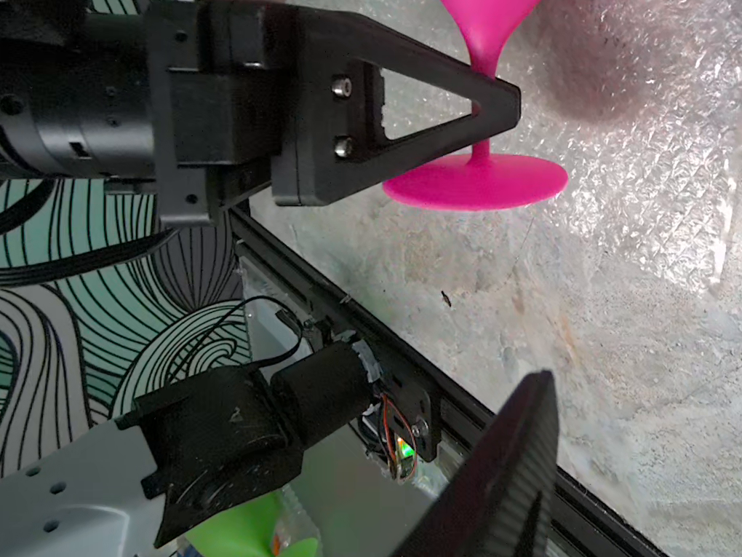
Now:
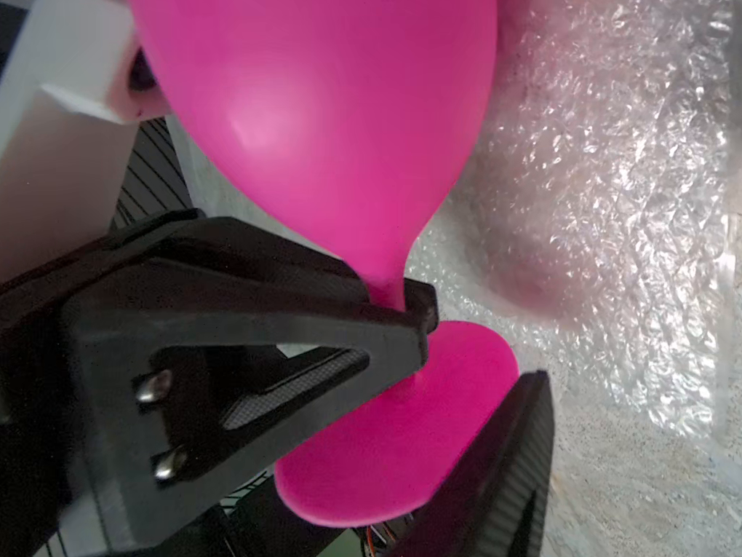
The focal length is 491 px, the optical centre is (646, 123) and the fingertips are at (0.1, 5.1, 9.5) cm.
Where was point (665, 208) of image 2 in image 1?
[697, 123]
